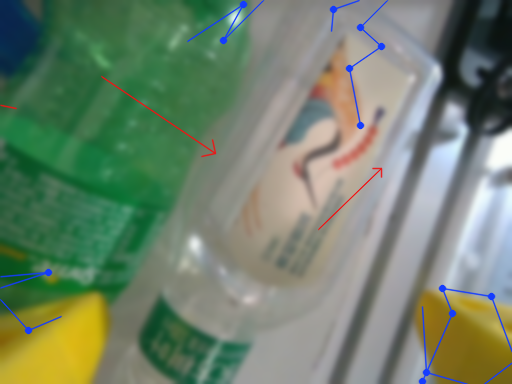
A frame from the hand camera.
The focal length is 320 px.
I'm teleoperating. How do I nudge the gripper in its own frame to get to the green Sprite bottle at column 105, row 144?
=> Left: 41 millimeters, up: 48 millimeters, forward: 9 millimeters.
